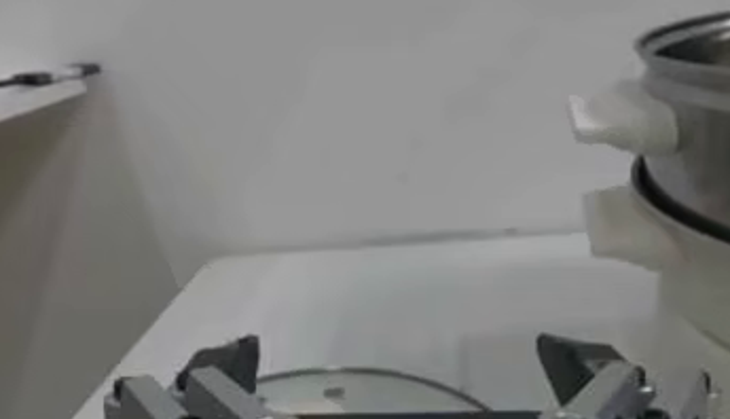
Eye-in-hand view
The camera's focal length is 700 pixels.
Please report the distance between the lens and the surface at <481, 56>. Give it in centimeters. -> Looks like 66.1 centimeters.
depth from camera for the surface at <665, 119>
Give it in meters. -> 0.322 meters, roughly.
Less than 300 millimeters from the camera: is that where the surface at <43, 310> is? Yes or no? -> no
